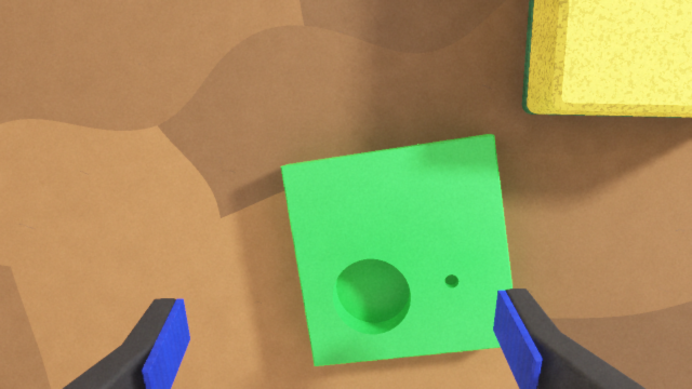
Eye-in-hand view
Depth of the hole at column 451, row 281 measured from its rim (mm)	4 mm
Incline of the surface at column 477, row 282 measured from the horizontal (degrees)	0 deg
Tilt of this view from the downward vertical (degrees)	9 deg
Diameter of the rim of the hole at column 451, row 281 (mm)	5 mm
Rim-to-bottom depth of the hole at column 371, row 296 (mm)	11 mm
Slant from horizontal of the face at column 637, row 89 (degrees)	0 deg
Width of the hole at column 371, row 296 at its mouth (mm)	27 mm
